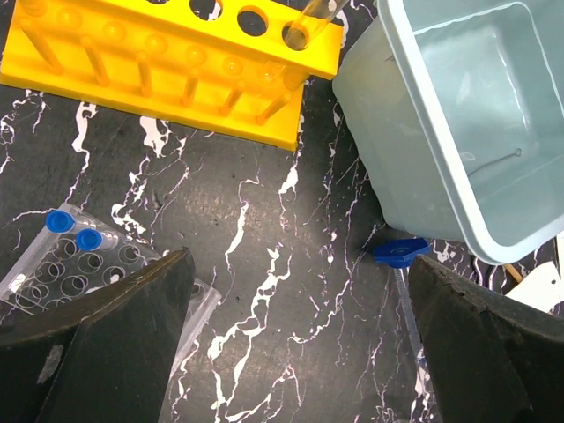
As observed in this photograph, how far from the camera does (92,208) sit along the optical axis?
0.311 metres

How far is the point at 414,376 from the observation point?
1.271 ft

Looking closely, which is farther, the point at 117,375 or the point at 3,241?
the point at 3,241

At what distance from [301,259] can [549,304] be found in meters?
0.324

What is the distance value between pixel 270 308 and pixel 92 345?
0.274 meters

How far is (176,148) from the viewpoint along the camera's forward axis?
33.2 cm

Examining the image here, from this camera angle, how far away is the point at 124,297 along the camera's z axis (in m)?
0.098

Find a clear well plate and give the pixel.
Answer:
(70, 264)

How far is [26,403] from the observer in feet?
0.210

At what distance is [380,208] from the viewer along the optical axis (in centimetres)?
38.7

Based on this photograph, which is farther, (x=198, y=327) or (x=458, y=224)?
(x=198, y=327)

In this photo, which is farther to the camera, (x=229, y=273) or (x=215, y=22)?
(x=229, y=273)

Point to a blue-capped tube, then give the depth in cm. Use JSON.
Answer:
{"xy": [400, 252], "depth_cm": 34.8}

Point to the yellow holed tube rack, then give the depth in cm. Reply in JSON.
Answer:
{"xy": [166, 62], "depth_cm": 32.0}

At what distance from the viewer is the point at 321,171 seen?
1.212ft

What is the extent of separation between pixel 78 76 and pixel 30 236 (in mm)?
128

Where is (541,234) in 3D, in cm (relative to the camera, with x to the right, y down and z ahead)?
(18.4, 1.7, 25.7)

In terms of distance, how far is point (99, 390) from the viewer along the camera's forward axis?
0.085m

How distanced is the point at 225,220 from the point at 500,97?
357 millimetres

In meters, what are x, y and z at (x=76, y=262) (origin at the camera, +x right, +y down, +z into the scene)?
(-0.159, 0.039, 0.302)
